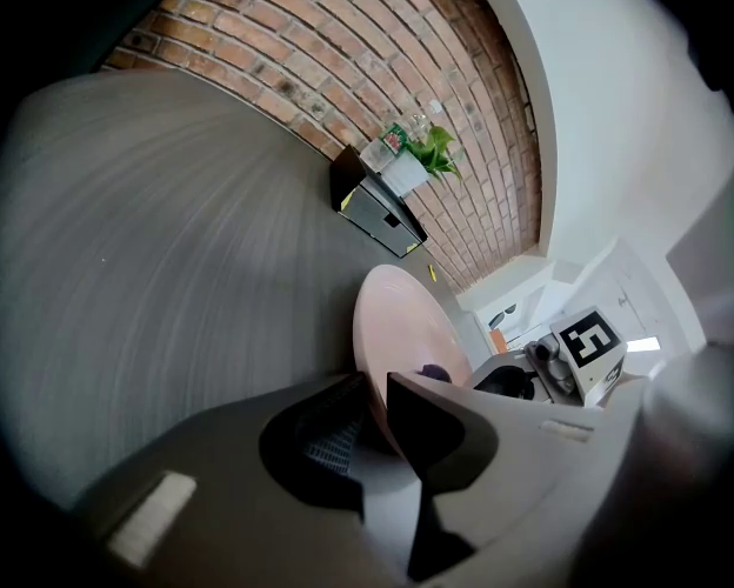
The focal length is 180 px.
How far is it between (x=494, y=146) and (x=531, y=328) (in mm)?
4429

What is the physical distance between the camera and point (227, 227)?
0.370ft

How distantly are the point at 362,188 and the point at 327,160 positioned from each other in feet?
0.95

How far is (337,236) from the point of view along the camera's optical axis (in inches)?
9.23

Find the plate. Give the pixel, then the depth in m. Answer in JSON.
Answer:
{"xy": [400, 328], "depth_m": 0.206}

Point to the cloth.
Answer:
[435, 371]

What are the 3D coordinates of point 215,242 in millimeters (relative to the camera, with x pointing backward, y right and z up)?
(-100, -106, 35)

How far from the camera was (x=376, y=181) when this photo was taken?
0.38m

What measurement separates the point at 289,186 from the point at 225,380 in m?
0.24

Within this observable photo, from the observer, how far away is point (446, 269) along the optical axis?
102.0cm

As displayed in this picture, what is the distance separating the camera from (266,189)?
170 millimetres

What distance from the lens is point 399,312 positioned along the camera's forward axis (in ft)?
0.73

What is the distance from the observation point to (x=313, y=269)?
0.17 meters

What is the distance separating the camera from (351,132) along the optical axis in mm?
379

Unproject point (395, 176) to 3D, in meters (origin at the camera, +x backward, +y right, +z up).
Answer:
(-0.392, 0.071, 0.294)

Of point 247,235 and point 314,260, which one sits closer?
point 247,235

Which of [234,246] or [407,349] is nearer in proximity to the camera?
[234,246]

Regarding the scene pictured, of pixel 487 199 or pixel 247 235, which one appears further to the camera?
pixel 487 199

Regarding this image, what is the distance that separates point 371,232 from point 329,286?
7.66 inches
